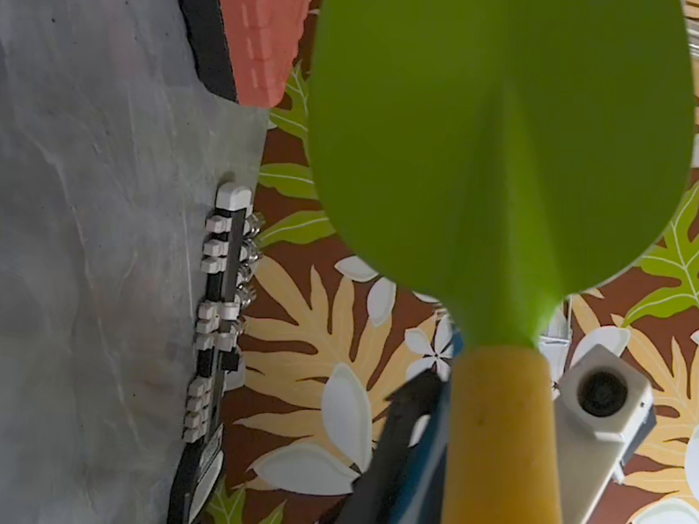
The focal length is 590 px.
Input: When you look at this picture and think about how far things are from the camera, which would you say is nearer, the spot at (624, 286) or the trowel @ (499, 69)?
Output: The closer one is the trowel @ (499, 69).
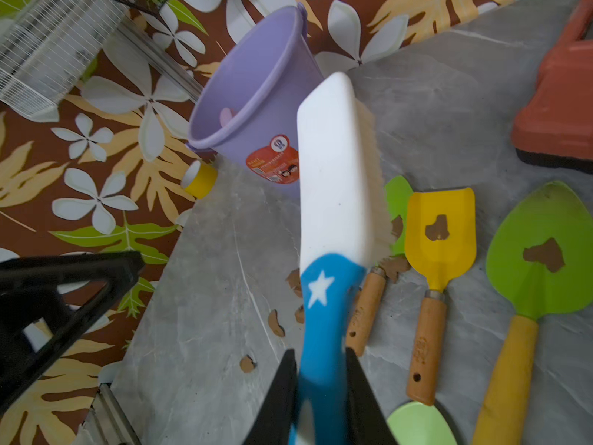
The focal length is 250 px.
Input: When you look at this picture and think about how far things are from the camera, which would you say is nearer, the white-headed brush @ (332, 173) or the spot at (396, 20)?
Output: The closer one is the white-headed brush @ (332, 173).
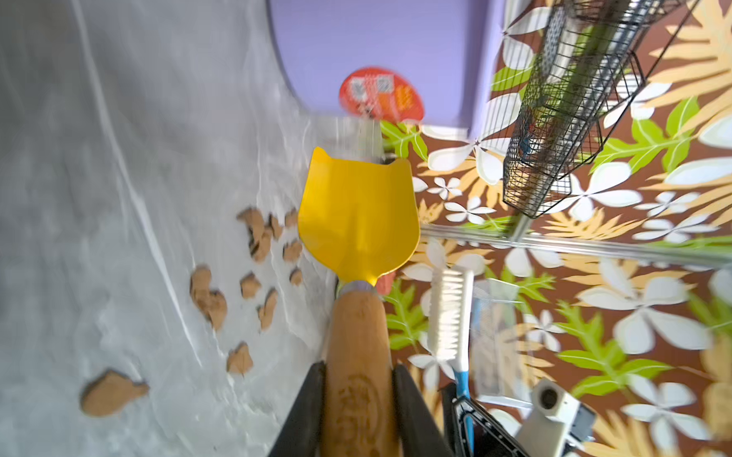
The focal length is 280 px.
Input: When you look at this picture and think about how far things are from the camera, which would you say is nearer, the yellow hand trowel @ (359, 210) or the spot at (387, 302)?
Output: The closer one is the yellow hand trowel @ (359, 210).
